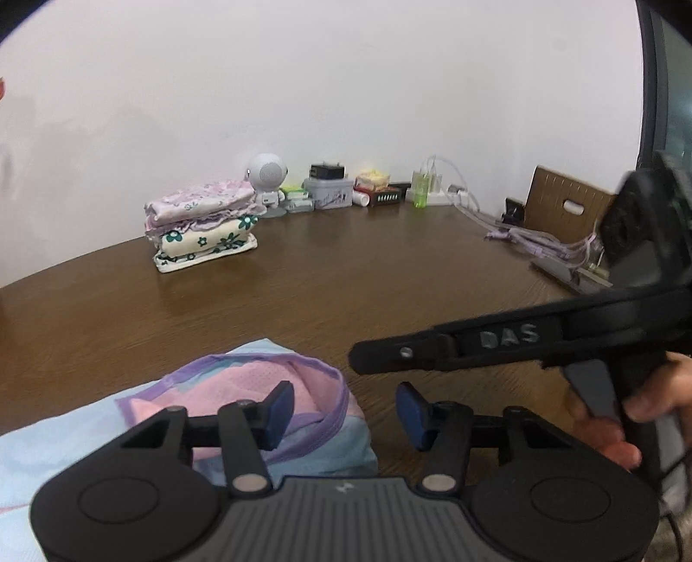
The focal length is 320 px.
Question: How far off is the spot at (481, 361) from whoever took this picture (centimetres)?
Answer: 11.6 centimetres

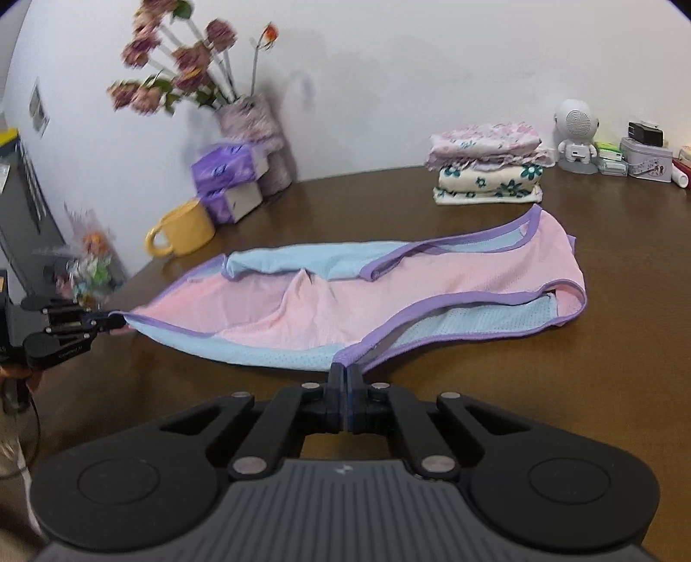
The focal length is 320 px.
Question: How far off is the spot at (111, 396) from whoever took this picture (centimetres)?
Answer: 28.4 centimetres

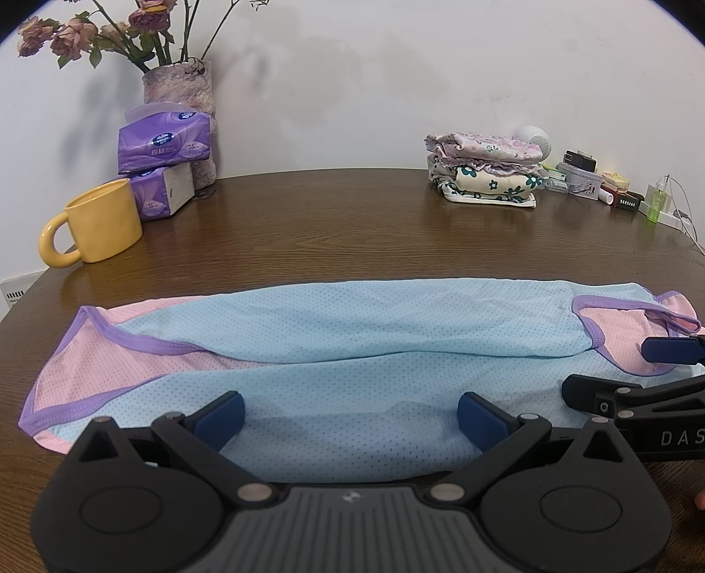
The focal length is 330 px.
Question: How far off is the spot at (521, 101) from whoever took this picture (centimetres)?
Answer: 51.9 centimetres

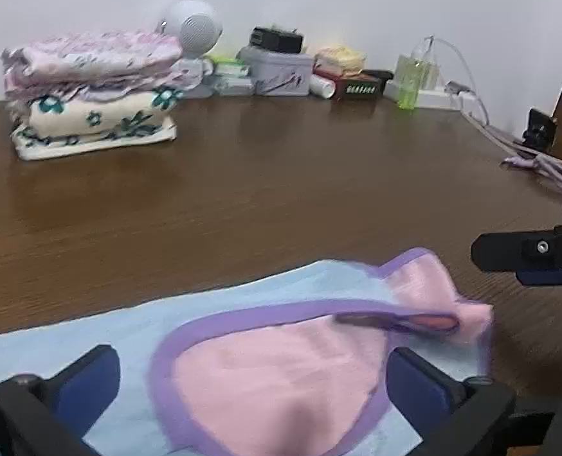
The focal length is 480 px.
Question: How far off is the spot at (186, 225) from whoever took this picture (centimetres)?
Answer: 32.7 centimetres

